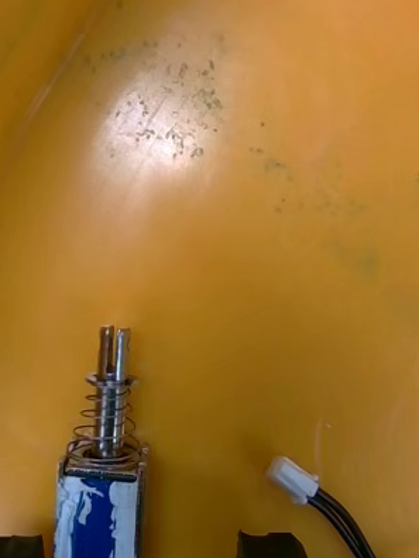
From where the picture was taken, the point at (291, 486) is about 10.4 centimetres away.
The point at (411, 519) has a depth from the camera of 11.1 centimetres.
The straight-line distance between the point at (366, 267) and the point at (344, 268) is 0.4 centimetres.
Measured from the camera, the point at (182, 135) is 10.4 centimetres away.
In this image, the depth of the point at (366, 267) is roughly 10.7 centimetres.
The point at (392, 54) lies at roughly 10.5 centimetres from the camera.
